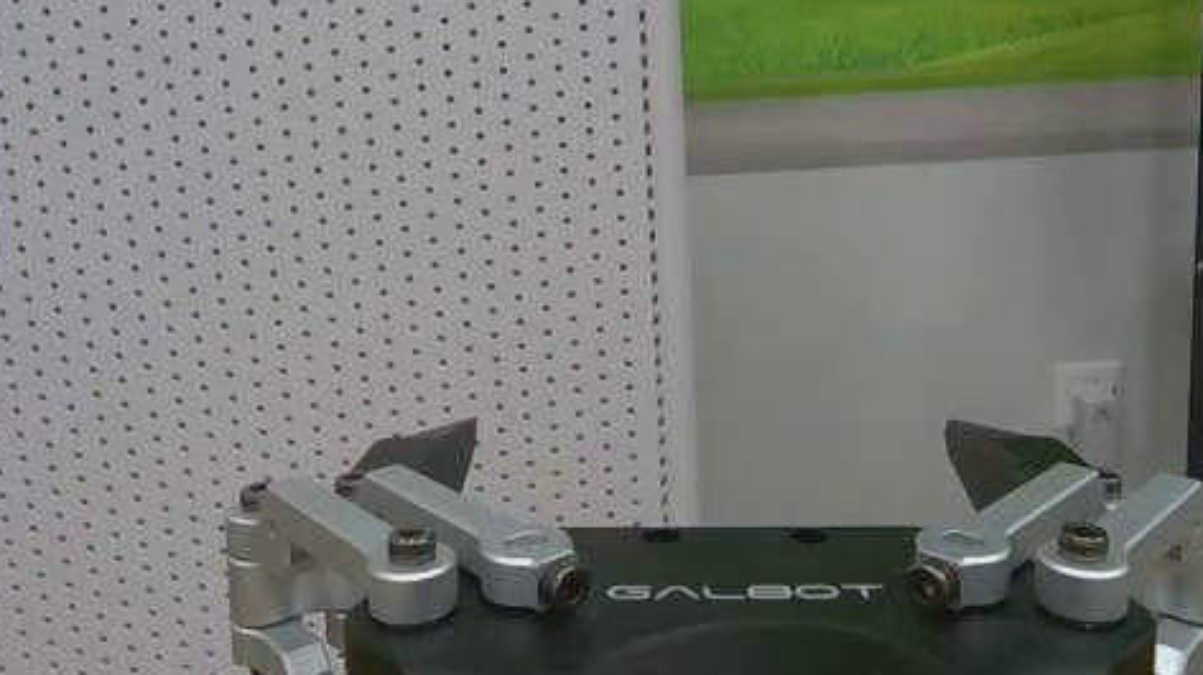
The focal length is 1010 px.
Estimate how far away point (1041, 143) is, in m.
1.184
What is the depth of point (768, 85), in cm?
115.8
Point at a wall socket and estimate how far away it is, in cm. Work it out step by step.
Pixel: (1084, 385)
Opposite edges: (1056, 413), (1122, 413)
Span in pixels = 1122 - 1056 = 66 px
Physical span ≈ 7.7 cm
Distance = focal length × physical span / span in pixels = 1010 × 7.7 / 66 = 117.8 cm
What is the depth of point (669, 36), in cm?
63.0
